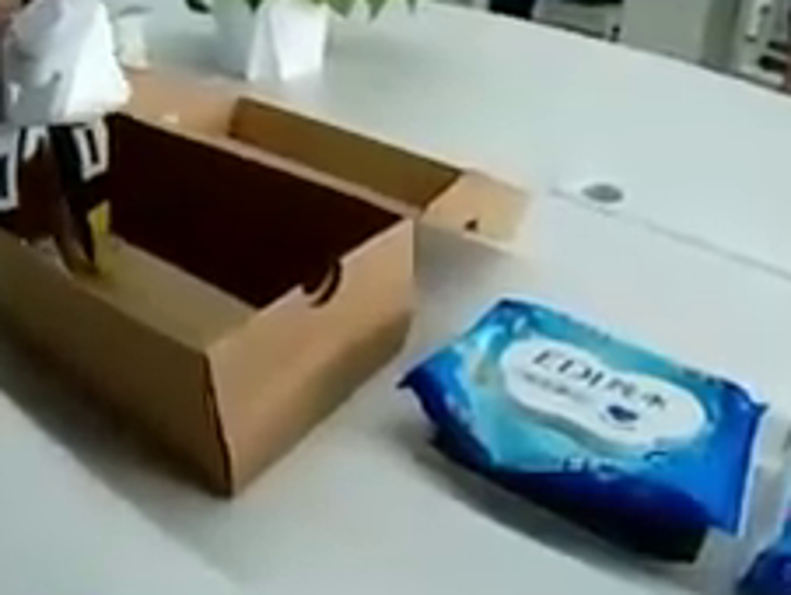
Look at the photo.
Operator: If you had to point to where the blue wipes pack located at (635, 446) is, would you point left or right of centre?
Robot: right
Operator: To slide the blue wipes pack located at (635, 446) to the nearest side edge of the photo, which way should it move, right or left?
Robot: right
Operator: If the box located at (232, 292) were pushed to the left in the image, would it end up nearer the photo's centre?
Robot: no
